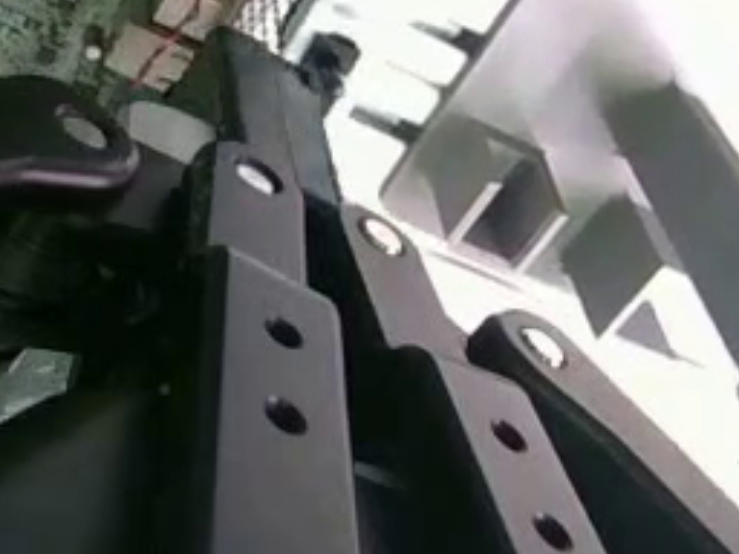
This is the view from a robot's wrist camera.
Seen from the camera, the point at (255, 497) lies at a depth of 3 inches.
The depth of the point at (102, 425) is 3 inches.
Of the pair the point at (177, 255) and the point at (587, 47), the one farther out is the point at (587, 47).
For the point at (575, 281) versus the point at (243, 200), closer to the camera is the point at (243, 200).
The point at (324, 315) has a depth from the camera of 4 inches.
